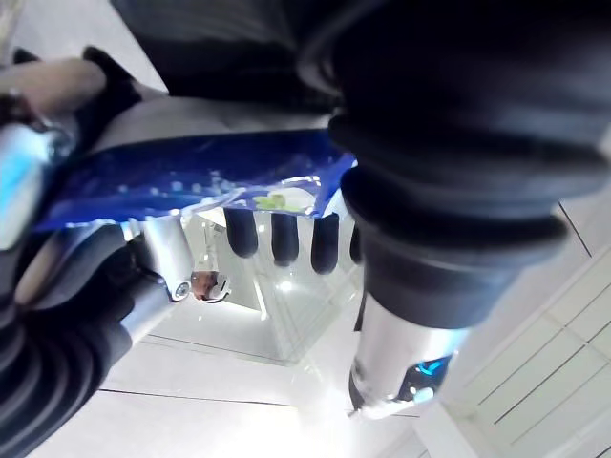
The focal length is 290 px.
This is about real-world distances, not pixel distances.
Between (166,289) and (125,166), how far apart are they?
0.191m

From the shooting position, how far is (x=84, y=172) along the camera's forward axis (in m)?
0.098

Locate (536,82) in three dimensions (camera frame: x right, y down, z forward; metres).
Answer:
(0.071, -0.050, 0.092)

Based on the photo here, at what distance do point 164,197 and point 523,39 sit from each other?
124mm

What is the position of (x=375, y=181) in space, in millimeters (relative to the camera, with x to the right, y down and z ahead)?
(21, -19, 95)

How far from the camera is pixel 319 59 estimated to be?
3.36 inches

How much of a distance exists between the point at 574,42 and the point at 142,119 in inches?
5.23

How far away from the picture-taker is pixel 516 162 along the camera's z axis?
0.105 metres

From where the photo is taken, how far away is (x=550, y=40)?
0.281 ft

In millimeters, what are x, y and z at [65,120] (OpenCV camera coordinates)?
(-83, -40, 97)

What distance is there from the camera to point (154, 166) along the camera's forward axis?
9.3 cm

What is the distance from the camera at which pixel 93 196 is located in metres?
0.098

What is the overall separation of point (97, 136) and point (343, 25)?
90 mm

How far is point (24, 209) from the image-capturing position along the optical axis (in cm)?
9.0

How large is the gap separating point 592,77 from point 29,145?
0.580 ft

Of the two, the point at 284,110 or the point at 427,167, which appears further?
the point at 284,110

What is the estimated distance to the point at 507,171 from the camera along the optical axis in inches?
4.18

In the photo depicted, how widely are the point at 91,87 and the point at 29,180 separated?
0.155 ft

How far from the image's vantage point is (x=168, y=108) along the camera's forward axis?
3.74 inches
